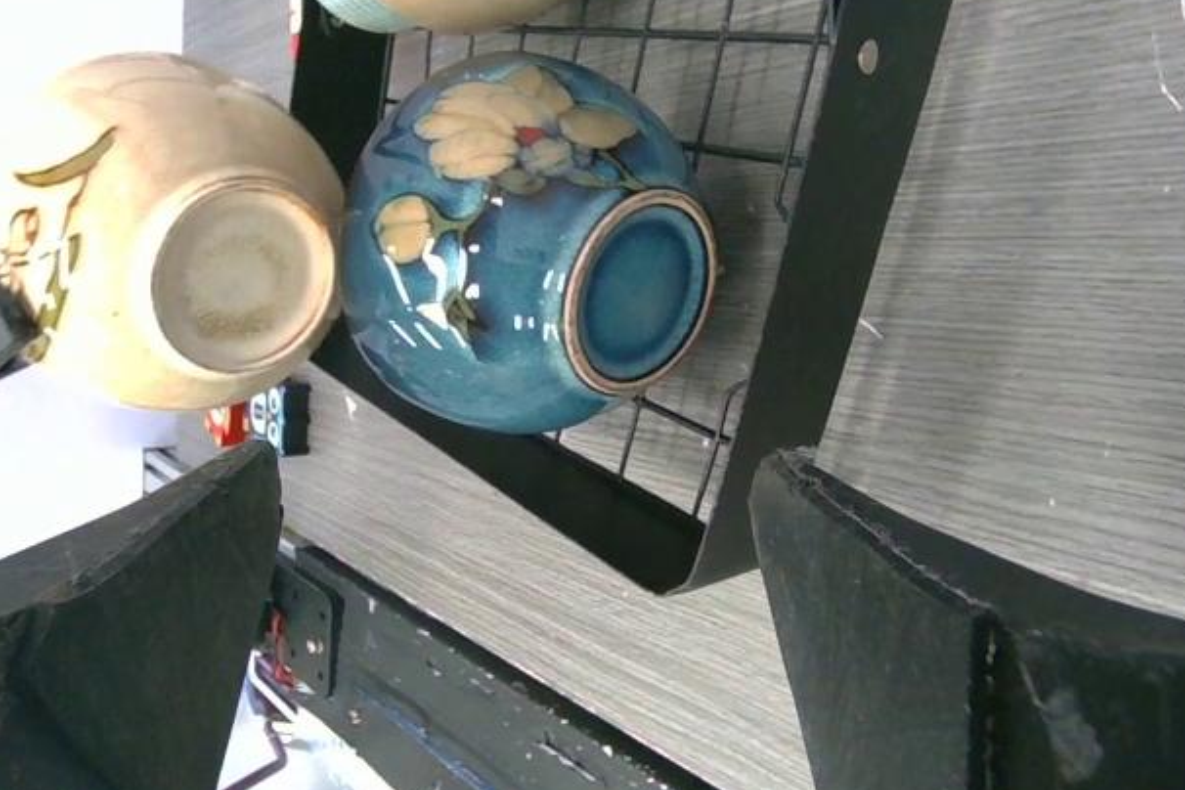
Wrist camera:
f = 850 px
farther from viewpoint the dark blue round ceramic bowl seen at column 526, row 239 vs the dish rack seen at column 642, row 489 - The dish rack.
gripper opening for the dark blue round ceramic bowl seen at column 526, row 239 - 0.11m.
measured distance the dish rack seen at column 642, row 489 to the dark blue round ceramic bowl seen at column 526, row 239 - 0.12m.
